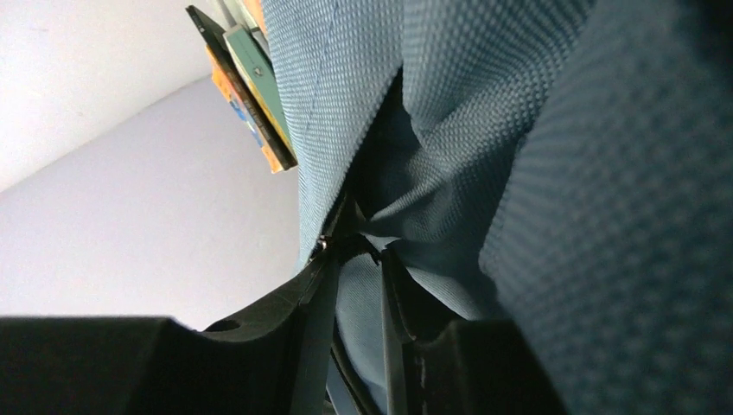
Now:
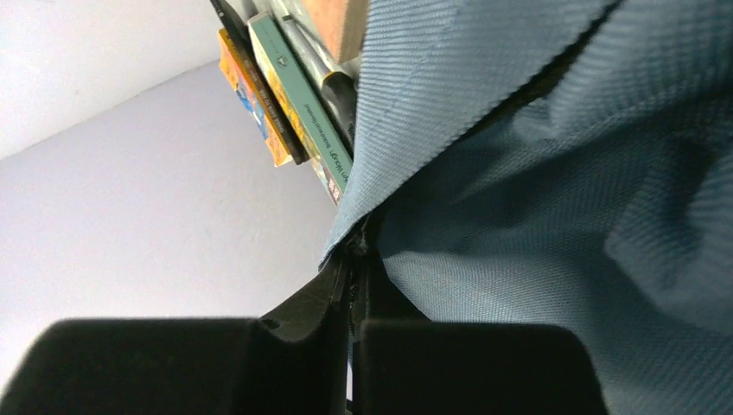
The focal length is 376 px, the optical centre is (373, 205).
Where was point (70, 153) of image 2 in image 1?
[79, 172]
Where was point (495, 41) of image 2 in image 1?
[363, 47]
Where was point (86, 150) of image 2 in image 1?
[94, 169]
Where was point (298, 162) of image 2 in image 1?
[286, 167]
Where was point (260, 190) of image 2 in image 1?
[262, 196]
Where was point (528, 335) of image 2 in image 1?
on the gripper
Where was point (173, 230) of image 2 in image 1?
[180, 240]
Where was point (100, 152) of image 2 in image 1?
[107, 169]
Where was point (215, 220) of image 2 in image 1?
[220, 228]
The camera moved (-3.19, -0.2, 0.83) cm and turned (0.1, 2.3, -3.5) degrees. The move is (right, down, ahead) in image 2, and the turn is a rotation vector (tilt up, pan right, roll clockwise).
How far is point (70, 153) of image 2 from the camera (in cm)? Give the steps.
In image 1: (79, 172)
Lens distortion: small
Without the rotation = (79, 172) rotated by (-0.1, -2.3, 3.5) degrees = (57, 153)
Disparity in x = 57 - 70 = -13 px
Pixels from centre = 57 - 373 = -316 px
Depth = (focal length * move right - pixels from centre * move ahead) / disparity = (376 * (-3.19) - (-316) * 0.83) / (-13) = (-1199.44 - (-262.28)) / (-13) = -937.16 / (-13) = 72.1 cm
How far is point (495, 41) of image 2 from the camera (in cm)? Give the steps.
In image 1: (363, 47)
Lens distortion: small
Without the rotation = (363, 47) rotated by (-0.1, -2.3, 3.5) degrees = (358, 47)
Disparity in x = 358 - 495 = -137 px
Pixels from centre = 358 - 373 = -15 px
Depth = (focal length * move right - pixels from centre * move ahead) / disparity = (376 * (-3.19) - (-15) * 0.83) / (-137) = (-1199.44 - (-12.45)) / (-137) = -1186.99 / (-137) = 8.7 cm
